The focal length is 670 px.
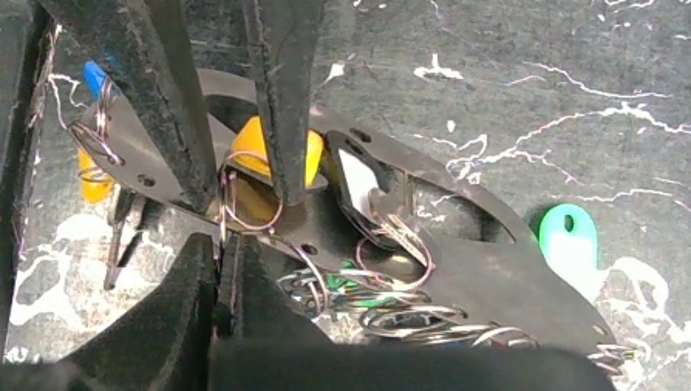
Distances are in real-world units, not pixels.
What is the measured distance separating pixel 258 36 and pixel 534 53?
157 millimetres

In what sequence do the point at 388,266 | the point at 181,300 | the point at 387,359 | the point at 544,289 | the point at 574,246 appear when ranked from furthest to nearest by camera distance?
the point at 574,246 → the point at 544,289 → the point at 388,266 → the point at 181,300 → the point at 387,359

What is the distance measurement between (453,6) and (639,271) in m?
0.11

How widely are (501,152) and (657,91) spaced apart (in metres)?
0.06

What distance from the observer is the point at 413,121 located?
0.23 m

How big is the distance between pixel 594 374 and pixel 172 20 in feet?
0.33

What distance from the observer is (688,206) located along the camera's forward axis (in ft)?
0.79

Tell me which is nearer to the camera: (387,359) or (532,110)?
(387,359)

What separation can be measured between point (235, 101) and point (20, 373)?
0.594 ft

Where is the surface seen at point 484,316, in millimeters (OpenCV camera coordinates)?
(35, 31, 181)

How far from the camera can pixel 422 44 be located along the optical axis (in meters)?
0.23

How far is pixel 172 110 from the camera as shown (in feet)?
0.38

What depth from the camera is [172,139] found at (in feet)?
0.40

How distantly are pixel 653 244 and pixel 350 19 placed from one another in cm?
12.7

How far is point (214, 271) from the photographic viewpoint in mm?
119

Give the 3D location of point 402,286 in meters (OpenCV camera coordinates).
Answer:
(0.014, 0.023, 0.173)

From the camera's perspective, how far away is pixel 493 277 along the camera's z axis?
19.1 centimetres

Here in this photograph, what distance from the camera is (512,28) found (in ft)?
0.78

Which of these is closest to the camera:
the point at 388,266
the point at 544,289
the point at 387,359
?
the point at 387,359

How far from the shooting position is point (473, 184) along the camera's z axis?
9.10 inches

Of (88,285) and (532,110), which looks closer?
(88,285)

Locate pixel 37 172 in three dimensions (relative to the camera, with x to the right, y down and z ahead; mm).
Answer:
(-103, -8, 214)

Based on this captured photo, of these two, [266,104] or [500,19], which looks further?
[500,19]
